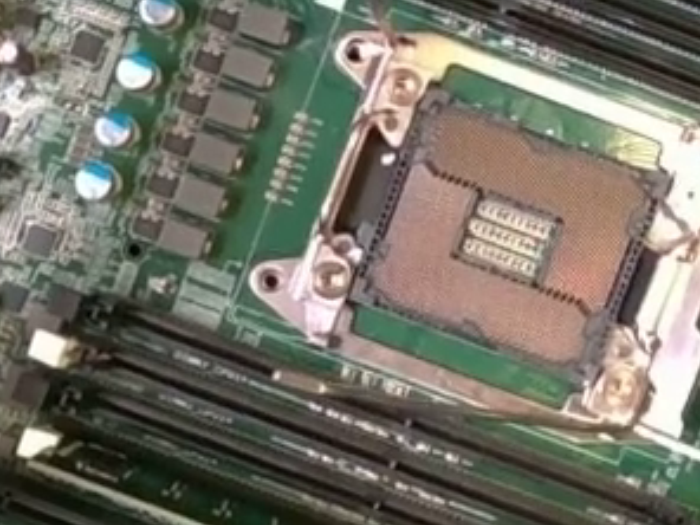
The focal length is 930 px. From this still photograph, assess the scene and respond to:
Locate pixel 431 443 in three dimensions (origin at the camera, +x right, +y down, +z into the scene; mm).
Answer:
(18, 42, 214)

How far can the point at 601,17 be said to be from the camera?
0.708 feet

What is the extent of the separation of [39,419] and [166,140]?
7.1 cm

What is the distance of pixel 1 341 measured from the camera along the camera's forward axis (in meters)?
0.21

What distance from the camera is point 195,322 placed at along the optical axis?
21.4 centimetres

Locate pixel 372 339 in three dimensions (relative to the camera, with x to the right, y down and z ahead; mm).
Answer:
(5, 18, 216)

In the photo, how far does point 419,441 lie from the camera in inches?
8.47

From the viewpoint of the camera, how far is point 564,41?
0.21m

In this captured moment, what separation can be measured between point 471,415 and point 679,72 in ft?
0.30

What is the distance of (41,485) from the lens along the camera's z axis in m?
0.21

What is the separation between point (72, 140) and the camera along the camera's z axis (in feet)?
0.70

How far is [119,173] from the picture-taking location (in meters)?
0.21

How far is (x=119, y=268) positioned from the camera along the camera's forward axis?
0.21 m

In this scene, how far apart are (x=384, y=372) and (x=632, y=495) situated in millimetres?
62

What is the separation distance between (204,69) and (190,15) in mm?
13

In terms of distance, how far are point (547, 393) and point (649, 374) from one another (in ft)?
0.07

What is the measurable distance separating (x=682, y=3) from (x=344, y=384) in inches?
4.59

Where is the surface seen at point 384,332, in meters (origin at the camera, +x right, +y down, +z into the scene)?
(0.008, 0.016, 0.216)
